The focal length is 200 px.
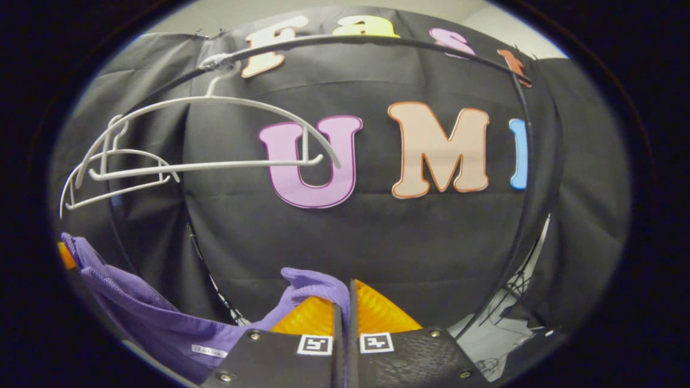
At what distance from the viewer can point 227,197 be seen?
497mm

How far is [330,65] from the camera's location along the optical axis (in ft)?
1.57

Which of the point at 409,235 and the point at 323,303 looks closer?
the point at 323,303

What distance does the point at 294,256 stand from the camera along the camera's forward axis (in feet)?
1.92

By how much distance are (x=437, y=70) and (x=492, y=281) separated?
97.9 cm

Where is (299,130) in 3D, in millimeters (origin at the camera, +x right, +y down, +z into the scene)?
(-134, -213, 529)

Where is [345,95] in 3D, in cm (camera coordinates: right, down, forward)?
(0.1, -32.5, 49.3)

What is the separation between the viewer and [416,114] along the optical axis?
46.6 cm

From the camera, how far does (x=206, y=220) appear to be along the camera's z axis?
18.84 inches

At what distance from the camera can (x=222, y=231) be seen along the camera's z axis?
502 millimetres

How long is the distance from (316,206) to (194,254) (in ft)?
1.53

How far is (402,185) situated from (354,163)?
0.15 metres

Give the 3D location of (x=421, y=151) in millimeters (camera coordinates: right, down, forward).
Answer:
(210, -134, 494)

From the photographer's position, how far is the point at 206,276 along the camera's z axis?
20.26 inches

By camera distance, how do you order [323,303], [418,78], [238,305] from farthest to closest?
1. [238,305]
2. [418,78]
3. [323,303]

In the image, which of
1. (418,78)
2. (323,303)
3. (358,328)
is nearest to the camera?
(358,328)

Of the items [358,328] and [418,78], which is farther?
[418,78]

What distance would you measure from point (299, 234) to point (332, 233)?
10.3 centimetres

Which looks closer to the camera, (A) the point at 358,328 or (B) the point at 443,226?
(A) the point at 358,328

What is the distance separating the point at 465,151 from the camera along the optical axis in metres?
0.49

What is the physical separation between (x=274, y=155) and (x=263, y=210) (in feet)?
0.63

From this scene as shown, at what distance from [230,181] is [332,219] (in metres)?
0.34

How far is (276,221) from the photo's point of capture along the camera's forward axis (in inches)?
22.33
